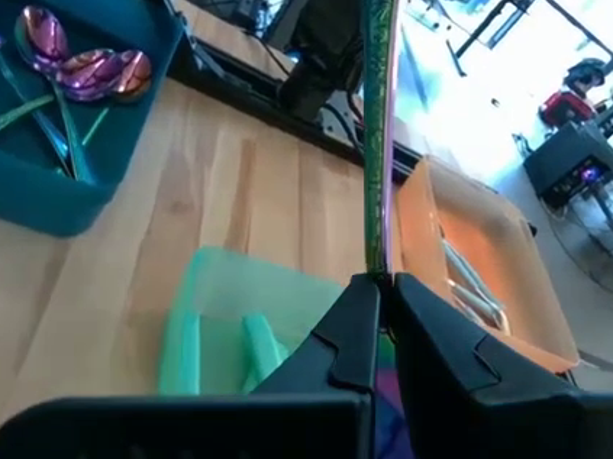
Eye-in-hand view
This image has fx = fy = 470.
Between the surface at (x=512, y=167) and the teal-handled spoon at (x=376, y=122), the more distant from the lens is the surface at (x=512, y=167).
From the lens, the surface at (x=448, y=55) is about 450 cm away.
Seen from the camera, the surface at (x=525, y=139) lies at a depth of 392 cm.
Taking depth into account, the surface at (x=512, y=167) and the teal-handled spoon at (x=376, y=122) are 377 cm apart.
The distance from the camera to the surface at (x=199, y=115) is 50 cm.
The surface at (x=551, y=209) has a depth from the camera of 339 cm.
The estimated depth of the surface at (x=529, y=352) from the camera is 45 cm.
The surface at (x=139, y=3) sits 46 cm from the camera.
